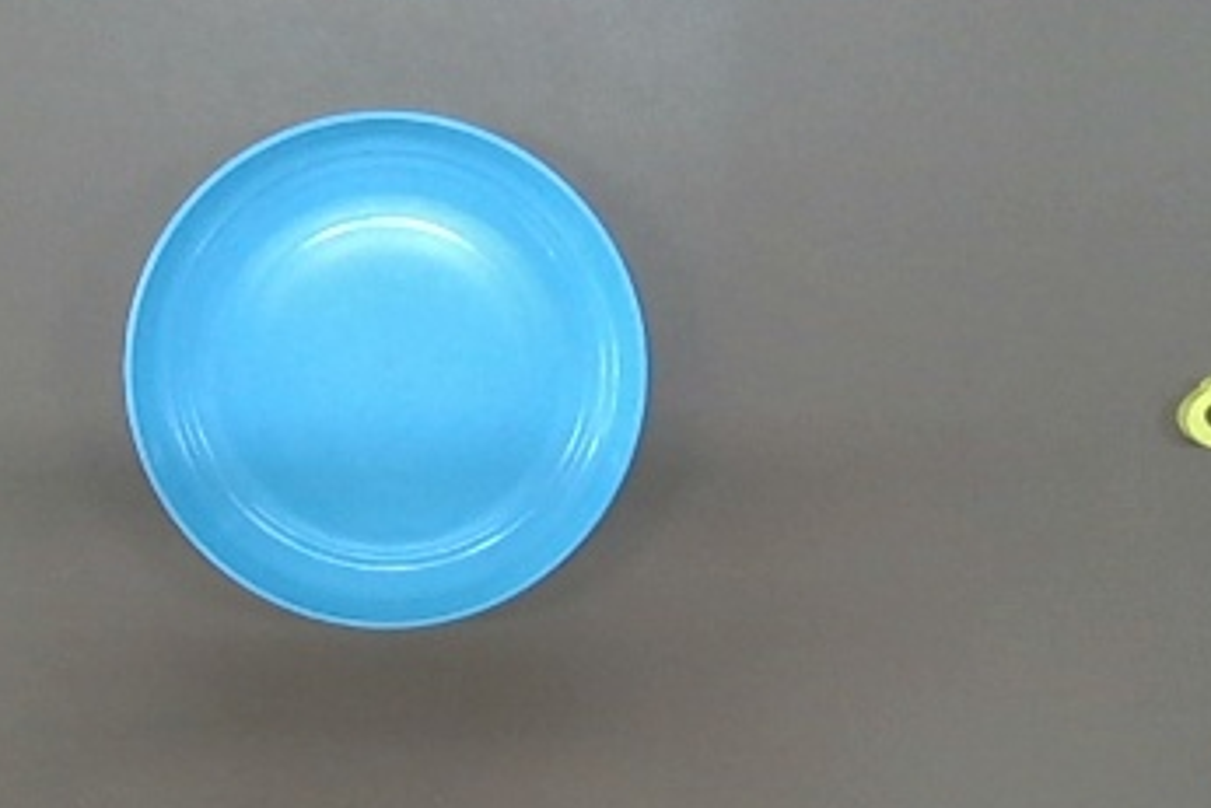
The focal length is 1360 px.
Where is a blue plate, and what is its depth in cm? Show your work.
Position in the image: (386, 337)
Opposite edges: (127, 370), (645, 370)
Apparent size = 645 − 127 = 518 px
Real size ≈ 19.6 cm
Distance = focal length × real size ÷ apparent size = 1360 × 19.6 ÷ 518 = 51.5 cm
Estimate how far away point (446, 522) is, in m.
0.54
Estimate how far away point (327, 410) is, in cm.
53.4
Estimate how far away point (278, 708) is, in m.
0.57
